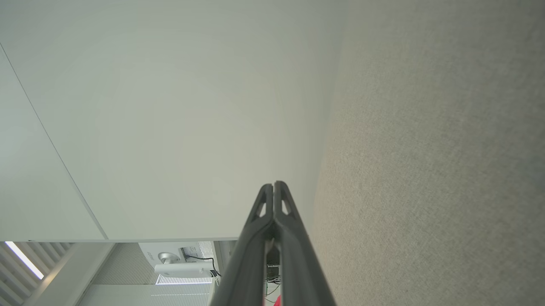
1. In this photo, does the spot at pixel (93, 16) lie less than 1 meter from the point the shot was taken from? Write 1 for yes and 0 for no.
1
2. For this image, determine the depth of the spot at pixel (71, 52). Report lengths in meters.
0.512 meters.
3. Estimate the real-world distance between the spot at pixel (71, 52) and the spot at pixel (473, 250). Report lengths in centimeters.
Approximately 81.0 centimeters.
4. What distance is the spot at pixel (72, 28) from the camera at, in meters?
About 0.486 meters from the camera.
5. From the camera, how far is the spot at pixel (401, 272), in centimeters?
Roughly 17.9 centimeters.
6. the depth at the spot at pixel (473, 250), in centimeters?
Its depth is about 11.8 centimeters.
